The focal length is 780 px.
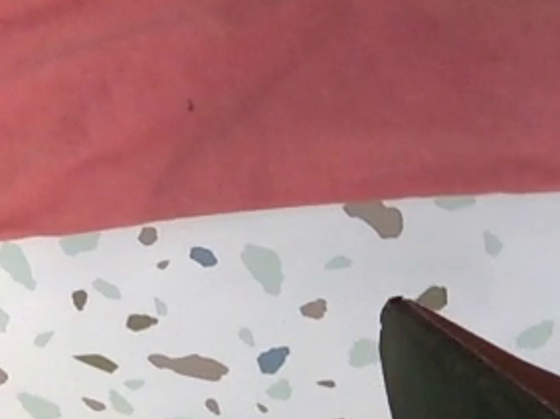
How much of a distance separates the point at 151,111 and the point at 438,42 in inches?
3.49

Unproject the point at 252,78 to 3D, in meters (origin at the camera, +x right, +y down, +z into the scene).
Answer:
(-0.009, -0.039, 0.236)

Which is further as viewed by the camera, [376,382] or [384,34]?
[376,382]

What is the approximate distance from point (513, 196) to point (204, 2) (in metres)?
0.108

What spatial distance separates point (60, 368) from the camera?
12.29 inches

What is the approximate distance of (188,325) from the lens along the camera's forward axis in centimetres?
28.9

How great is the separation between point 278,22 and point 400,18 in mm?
34

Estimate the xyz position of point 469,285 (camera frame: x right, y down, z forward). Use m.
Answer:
(0.060, 0.025, 0.261)

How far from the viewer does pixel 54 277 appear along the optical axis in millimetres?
288

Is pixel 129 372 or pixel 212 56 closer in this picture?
pixel 212 56

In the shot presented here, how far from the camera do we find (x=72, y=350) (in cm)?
30.6

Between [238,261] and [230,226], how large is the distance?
0.014m

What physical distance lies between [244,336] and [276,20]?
0.118 m

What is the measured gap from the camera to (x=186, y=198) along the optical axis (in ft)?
0.857

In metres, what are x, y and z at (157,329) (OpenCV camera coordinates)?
(-0.047, 0.045, 0.292)

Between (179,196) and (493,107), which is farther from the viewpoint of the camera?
(179,196)

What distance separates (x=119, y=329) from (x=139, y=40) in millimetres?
116

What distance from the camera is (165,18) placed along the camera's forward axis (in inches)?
9.09

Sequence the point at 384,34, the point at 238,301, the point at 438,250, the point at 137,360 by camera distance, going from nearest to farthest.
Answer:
the point at 384,34, the point at 438,250, the point at 238,301, the point at 137,360

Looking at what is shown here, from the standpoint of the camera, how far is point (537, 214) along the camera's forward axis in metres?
0.244

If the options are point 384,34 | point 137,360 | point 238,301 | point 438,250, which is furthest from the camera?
point 137,360

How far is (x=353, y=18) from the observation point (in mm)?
223

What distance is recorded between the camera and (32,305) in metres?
0.297
